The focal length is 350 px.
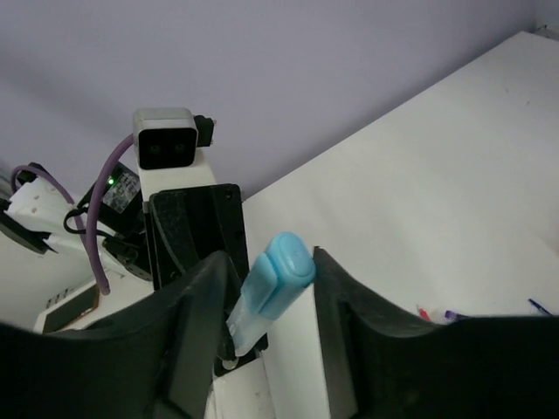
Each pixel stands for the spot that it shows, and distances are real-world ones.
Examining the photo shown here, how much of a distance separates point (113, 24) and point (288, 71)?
0.30 meters

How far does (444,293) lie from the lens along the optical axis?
1.424 ft

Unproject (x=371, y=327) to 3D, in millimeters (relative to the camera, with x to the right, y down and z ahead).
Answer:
(17, 21, 63)

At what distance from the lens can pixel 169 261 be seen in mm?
248

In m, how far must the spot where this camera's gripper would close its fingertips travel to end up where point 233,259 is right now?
0.10

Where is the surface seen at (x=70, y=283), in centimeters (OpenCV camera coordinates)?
(-57.1, 19.3, 92.6)

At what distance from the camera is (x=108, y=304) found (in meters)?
0.78

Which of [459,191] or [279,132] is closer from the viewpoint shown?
[459,191]

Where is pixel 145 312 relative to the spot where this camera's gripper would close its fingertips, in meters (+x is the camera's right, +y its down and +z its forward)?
(-0.027, 0.005, -0.068)

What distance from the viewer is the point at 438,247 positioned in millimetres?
476

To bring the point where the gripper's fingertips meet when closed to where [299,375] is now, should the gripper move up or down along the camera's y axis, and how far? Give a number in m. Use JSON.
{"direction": "down", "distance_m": 0.199}

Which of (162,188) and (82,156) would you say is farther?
(82,156)

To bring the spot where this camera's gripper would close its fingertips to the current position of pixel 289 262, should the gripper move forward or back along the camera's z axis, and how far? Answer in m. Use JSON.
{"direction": "back", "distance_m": 0.024}

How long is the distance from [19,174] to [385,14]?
0.65 metres

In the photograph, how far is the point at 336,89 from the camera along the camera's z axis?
68.7cm

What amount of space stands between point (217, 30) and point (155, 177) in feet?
1.40

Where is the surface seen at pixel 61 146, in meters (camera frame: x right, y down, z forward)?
(-0.409, -0.123, 0.637)

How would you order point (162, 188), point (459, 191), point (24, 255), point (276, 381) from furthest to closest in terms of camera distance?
point (24, 255) > point (459, 191) > point (276, 381) > point (162, 188)

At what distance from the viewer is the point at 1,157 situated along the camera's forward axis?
62.1 cm

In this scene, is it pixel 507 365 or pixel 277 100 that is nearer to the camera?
pixel 507 365

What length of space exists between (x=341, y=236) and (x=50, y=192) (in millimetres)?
425

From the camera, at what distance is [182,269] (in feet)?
0.73

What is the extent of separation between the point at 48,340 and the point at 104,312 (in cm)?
84.2

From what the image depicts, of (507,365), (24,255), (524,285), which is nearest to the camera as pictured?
(507,365)

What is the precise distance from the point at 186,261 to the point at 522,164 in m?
0.50

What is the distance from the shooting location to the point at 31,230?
46.6cm

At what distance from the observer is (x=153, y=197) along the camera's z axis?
23.8 centimetres
